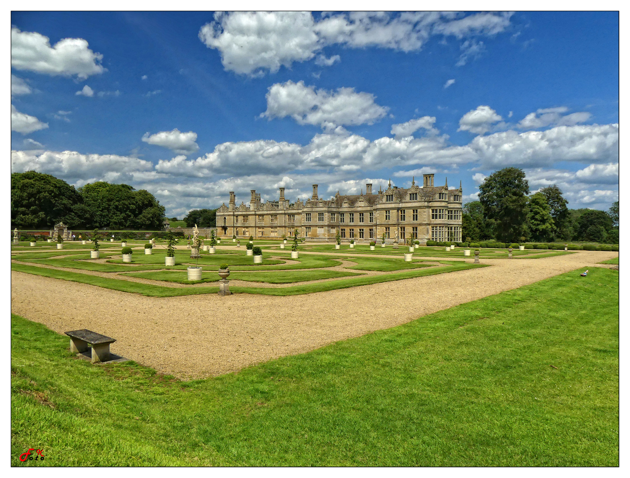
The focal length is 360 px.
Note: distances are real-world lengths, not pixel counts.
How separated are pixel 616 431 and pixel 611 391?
6.05ft

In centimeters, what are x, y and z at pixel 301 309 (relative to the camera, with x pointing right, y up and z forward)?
(-49, -261, 1341)

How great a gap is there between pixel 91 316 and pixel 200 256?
70.8 feet

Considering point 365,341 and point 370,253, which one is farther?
point 370,253

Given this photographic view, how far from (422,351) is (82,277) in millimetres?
19607

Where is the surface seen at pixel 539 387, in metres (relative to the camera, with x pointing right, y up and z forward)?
(4.58, -3.02, 7.34)

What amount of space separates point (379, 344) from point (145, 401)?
5.57 m

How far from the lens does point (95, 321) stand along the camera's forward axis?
11469mm

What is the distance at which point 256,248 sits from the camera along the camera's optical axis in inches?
1182

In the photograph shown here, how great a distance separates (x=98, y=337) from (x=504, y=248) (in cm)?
5809

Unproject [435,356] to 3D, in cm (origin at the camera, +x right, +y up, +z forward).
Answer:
(296, -287, 883)

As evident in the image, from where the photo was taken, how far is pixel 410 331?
1055 cm

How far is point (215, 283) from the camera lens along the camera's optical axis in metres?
19.3

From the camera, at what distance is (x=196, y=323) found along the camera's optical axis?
11.4 meters

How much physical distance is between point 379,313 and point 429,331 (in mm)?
2538

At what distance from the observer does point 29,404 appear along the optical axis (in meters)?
4.75

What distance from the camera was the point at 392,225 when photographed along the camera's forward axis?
229 ft

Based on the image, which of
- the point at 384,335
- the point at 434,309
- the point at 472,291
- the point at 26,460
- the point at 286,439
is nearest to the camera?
the point at 26,460

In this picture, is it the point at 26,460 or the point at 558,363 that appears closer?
the point at 26,460

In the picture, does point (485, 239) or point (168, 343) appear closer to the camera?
point (168, 343)

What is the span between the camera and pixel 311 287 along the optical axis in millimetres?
17516

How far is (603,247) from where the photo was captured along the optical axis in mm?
48500

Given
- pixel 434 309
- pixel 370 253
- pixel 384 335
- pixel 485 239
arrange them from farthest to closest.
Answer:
pixel 485 239 > pixel 370 253 > pixel 434 309 > pixel 384 335
